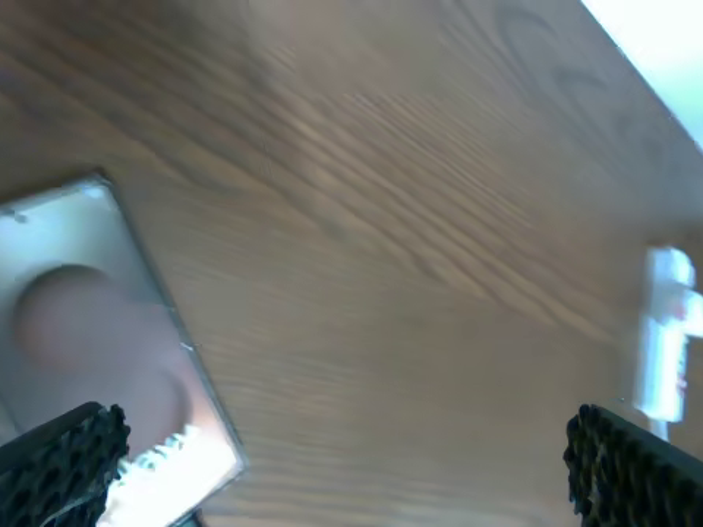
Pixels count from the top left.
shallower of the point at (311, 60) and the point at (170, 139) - The point at (170, 139).
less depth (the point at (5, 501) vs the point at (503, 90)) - The point at (5, 501).
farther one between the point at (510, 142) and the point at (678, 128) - The point at (678, 128).
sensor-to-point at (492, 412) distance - 0.392 m.
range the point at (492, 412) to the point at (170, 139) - 0.318 m.
